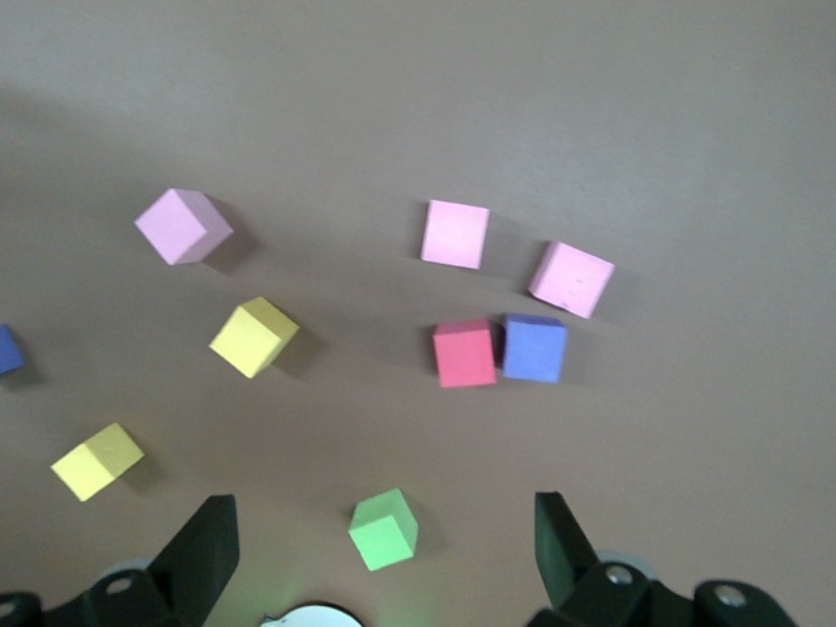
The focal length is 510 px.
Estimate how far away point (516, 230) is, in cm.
57.0
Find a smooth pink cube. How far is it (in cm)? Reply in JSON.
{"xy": [570, 280], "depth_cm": 51.8}
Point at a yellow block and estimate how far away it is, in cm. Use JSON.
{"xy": [256, 332], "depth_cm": 56.2}
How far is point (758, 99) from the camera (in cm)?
51.6
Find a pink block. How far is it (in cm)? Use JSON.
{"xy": [180, 225], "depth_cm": 54.2}
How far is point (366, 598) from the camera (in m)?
0.686
